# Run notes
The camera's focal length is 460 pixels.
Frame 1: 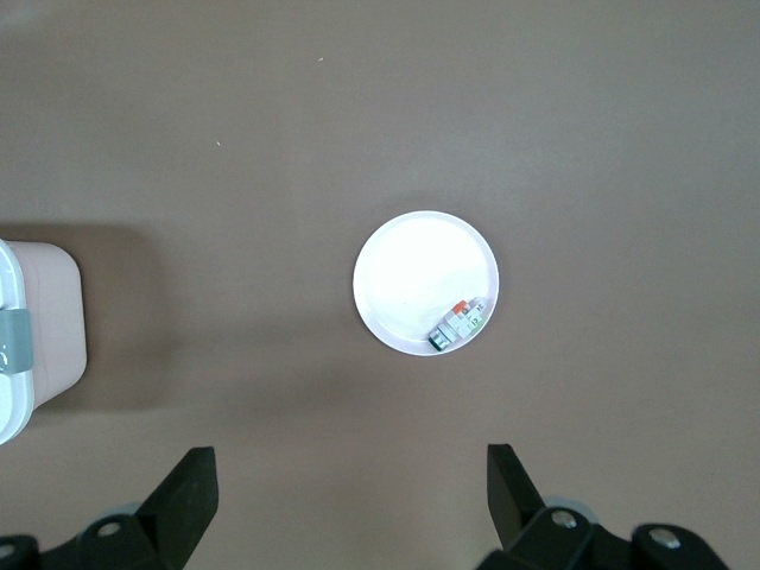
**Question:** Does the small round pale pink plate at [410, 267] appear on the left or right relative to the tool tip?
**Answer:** right

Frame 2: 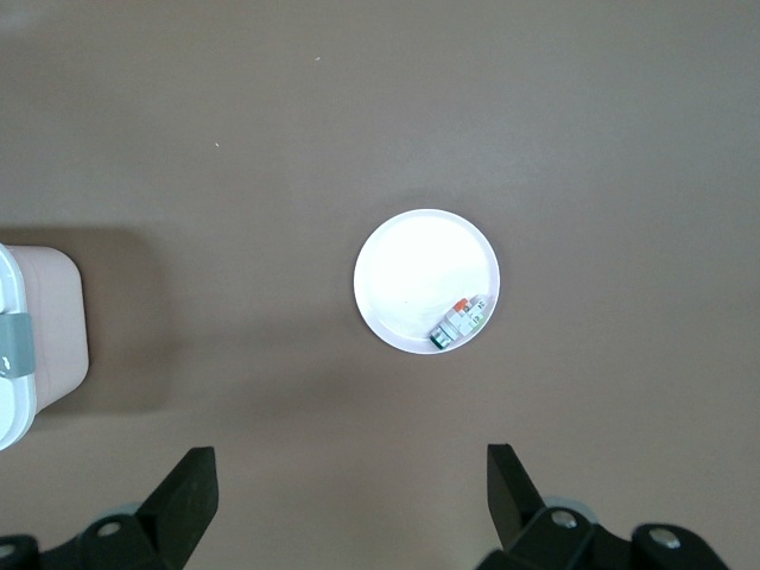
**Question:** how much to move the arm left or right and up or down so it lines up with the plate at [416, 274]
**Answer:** 2.3 inches to the right; 1.0 inches up

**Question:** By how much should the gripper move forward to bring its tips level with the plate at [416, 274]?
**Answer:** about 17.1 inches

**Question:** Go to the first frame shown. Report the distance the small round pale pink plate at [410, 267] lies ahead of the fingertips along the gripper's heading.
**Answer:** about 17.2 inches

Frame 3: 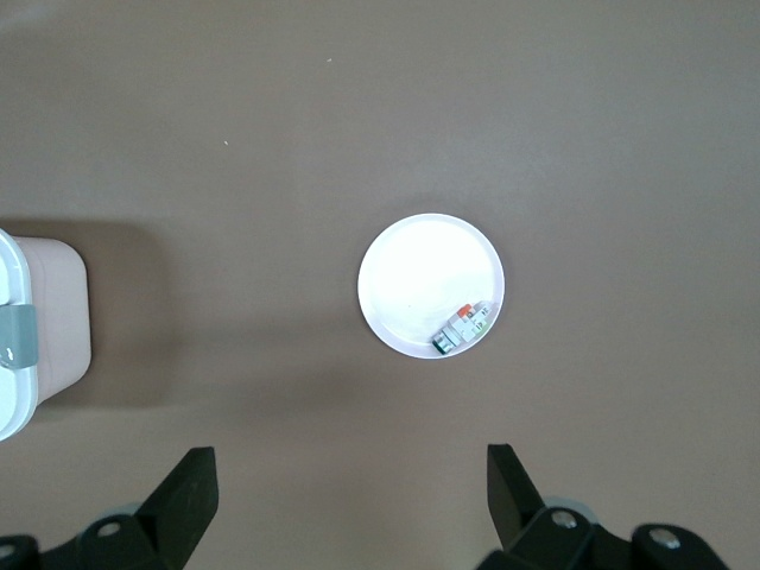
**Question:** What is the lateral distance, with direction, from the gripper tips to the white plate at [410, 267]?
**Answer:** 2.0 inches to the right

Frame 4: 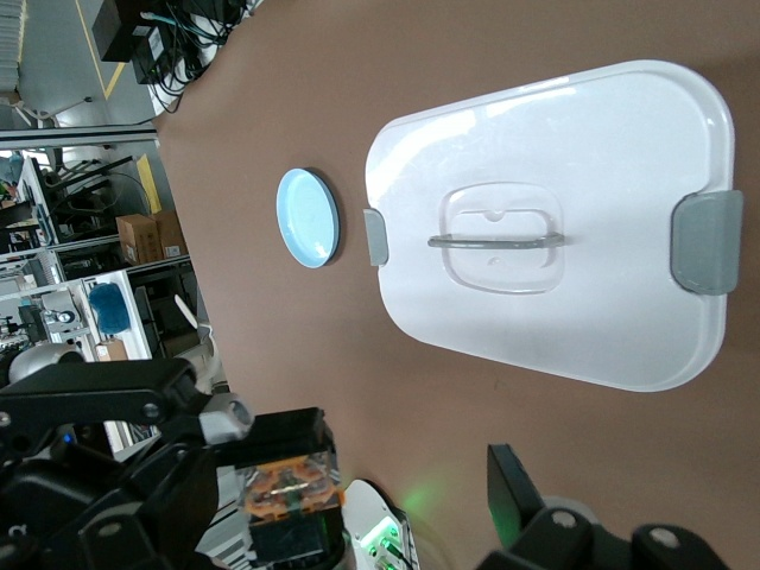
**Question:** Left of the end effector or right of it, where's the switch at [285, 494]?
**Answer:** left

